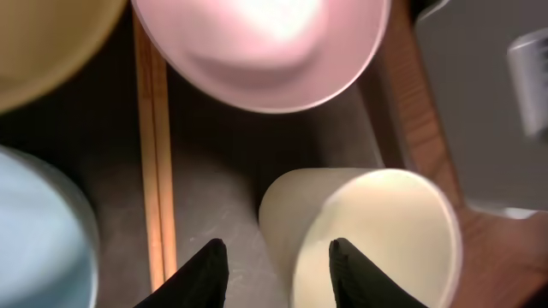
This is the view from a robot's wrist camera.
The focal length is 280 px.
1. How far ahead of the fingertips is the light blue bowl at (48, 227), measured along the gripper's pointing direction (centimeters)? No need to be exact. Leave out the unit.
4
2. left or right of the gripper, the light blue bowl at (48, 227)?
left
